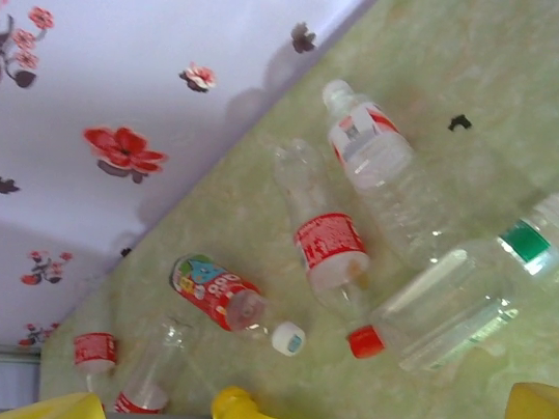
Operator: Poking the red cap seen at (x=364, y=340) so it moves toward the image's vertical centre line: left or right side?
Robot: right
Operator: Is more or less of the red cap seen at (x=364, y=340) found on the photo's left half than on its right half?
Robot: less
Operator: If this photo were mirrored horizontally, on which side of the small colourful-label bottle seen at (x=216, y=294) would the gripper appear, left or right?
Robot: left
Operator: Would moving the small colourful-label bottle seen at (x=216, y=294) a bit to the right, as the camera sees it, bring it sideways closer to the red-label bottle seen at (x=325, y=244)?
Robot: yes
Operator: If you pan a magnifier upward starting at the photo's bottom edge, which of the red-label bottle seen at (x=325, y=244) or the white cap seen at (x=288, y=337) does it pass over first?
Robot: the white cap
